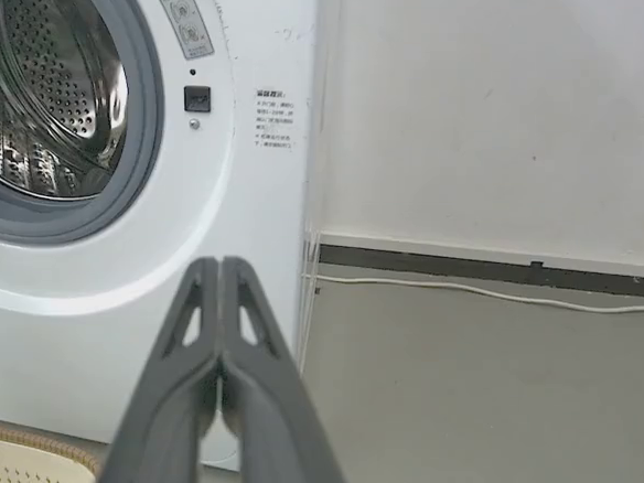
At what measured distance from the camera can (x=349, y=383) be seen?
854 mm

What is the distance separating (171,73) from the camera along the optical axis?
43.6 centimetres

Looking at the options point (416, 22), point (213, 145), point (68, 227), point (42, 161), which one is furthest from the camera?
point (416, 22)

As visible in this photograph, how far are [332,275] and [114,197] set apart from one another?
0.654 metres

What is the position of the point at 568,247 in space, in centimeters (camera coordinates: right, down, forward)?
(42.9, 1.0, 107.0)

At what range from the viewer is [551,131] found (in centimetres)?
97.0

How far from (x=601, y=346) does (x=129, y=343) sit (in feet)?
2.540

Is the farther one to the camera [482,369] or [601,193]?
[601,193]

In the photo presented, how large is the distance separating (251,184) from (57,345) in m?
0.318

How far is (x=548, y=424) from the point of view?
2.701 ft

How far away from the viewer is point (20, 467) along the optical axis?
521 mm

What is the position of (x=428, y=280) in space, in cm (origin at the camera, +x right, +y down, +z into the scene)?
(19.6, 7.4, 109.9)

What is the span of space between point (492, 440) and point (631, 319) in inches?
16.47

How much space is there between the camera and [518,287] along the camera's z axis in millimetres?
1099

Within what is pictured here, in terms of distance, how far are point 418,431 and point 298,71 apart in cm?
56.0

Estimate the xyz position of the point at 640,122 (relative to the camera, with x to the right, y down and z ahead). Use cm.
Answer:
(48.9, -18.6, 95.5)

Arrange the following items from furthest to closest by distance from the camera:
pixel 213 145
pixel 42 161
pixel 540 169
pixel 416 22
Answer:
pixel 540 169, pixel 416 22, pixel 42 161, pixel 213 145

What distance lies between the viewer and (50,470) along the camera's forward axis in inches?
20.38

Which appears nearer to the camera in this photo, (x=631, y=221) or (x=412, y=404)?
(x=412, y=404)

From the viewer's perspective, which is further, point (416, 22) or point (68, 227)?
point (416, 22)

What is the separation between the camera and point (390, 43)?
35.93 inches

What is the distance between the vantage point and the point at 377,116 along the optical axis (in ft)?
3.186

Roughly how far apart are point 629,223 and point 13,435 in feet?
3.326
